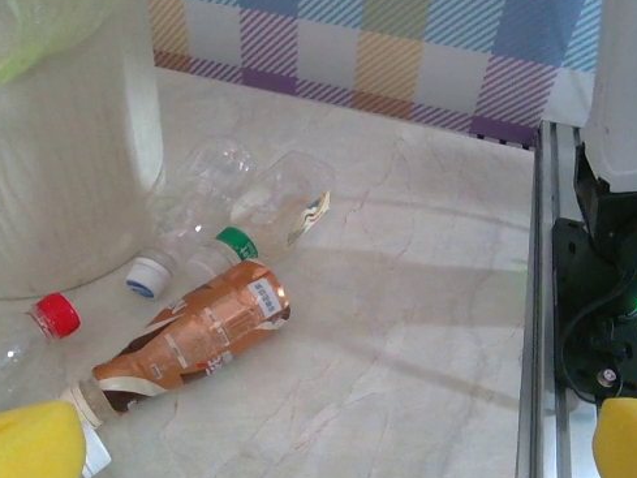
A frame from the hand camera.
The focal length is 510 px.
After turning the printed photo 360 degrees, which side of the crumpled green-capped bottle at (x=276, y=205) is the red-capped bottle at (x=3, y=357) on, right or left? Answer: left
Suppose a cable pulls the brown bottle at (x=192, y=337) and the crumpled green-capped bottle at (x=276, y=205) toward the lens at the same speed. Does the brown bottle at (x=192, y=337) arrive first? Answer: yes
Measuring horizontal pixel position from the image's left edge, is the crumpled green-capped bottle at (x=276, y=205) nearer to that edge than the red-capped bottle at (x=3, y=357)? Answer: no
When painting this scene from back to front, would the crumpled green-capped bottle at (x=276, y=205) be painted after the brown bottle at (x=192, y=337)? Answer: no
